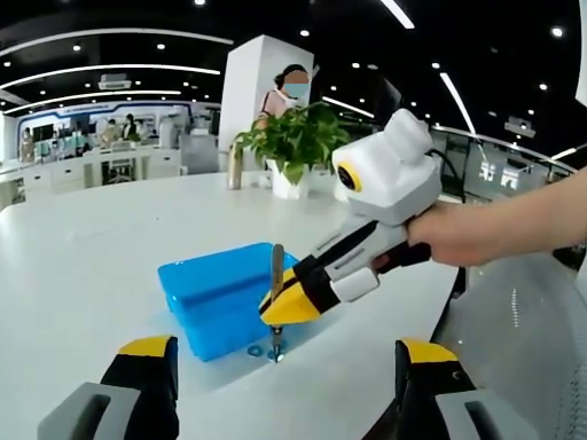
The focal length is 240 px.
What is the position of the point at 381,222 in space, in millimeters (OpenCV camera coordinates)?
(69, 2, 181)

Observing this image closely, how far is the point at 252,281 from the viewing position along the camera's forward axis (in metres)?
0.337

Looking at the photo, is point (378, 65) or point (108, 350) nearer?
point (108, 350)

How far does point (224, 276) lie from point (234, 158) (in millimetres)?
641

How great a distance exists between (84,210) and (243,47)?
3238 millimetres

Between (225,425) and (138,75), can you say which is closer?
(225,425)

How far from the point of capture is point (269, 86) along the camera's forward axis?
2.756m

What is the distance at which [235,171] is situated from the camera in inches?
34.89

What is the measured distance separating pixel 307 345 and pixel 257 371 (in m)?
0.066

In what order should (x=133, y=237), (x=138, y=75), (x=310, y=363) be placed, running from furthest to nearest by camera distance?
(x=138, y=75) > (x=133, y=237) > (x=310, y=363)

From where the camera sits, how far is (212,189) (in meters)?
0.853

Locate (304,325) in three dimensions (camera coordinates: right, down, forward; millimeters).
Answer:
(13, 125, 267)

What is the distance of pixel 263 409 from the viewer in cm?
15.7

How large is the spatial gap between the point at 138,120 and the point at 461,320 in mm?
5831

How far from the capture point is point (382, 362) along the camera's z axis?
215 mm

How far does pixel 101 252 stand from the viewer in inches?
13.58

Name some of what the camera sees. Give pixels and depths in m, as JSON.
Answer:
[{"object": "tweezers", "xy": [275, 270], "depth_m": 0.194}, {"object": "container", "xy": [219, 292], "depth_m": 0.300}, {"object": "small washer", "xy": [255, 351], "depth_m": 0.222}]

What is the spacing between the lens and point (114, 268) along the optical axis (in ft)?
1.022
